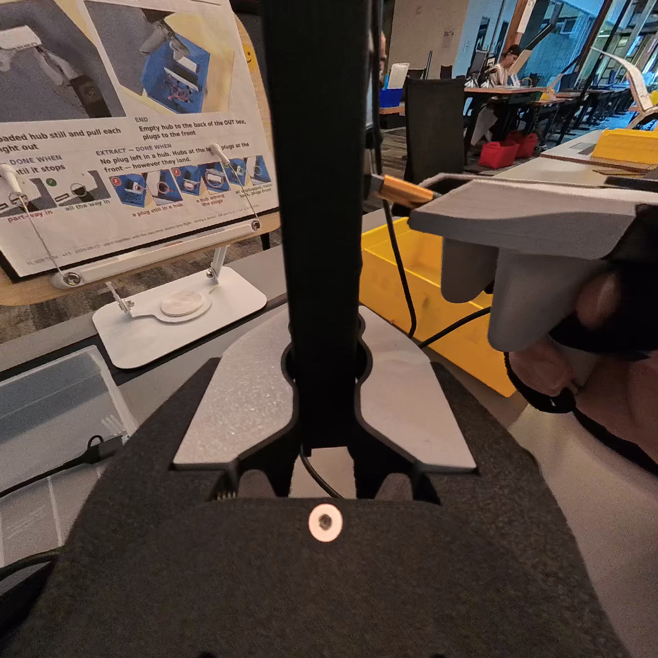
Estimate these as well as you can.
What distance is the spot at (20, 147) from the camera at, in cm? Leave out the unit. 22.5
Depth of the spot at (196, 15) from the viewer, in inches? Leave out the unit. 10.9
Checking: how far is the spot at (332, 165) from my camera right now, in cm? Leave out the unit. 6.4
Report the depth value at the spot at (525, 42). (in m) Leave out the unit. 4.888
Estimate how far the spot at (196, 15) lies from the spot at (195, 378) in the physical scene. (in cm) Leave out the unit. 39.4
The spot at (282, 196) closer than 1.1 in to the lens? No
